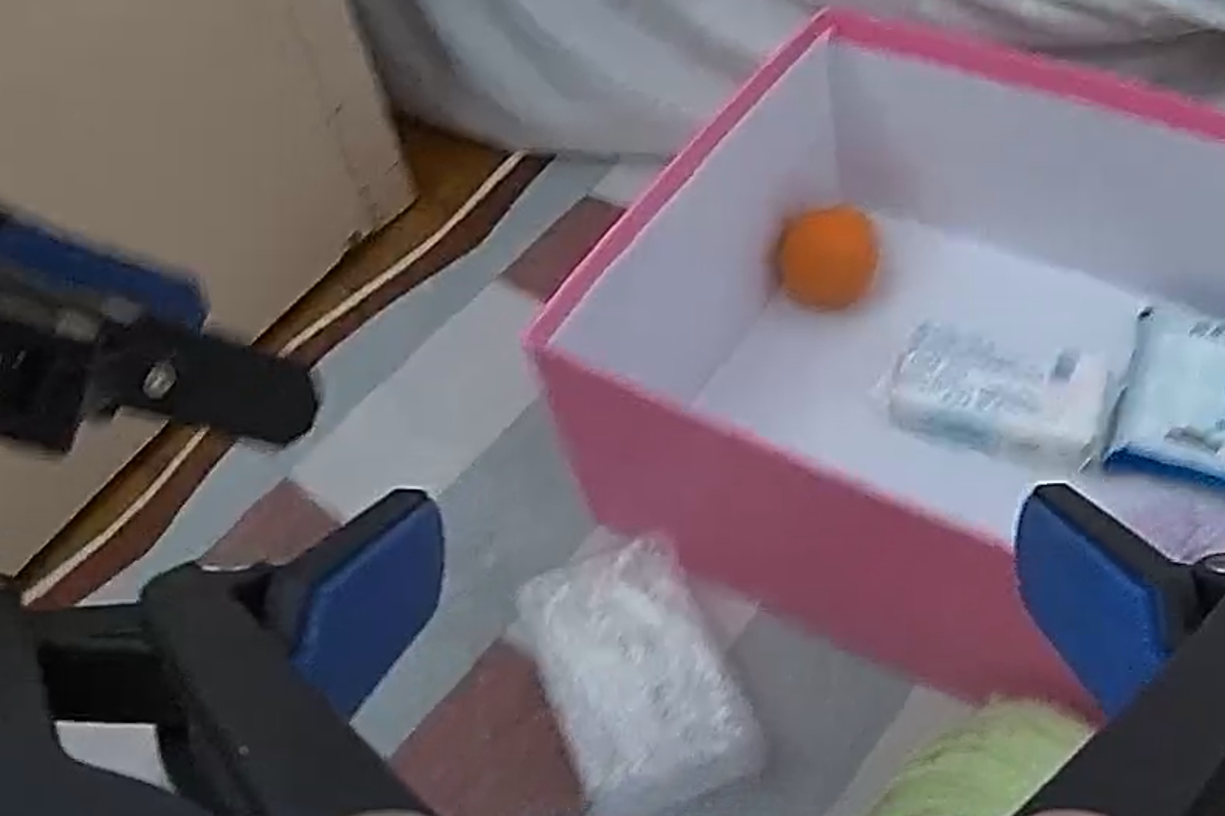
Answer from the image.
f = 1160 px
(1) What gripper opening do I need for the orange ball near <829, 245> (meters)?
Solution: 0.043 m wide.
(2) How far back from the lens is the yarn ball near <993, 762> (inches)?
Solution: 11.1 in from the camera.
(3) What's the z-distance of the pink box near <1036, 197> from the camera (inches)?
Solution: Depth: 18.7 in.
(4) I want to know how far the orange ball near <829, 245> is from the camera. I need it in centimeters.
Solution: The orange ball near <829, 245> sits about 48.2 cm away.
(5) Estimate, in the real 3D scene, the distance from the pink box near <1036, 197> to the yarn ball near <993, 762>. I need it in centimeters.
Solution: My estimate is 25.8 cm.
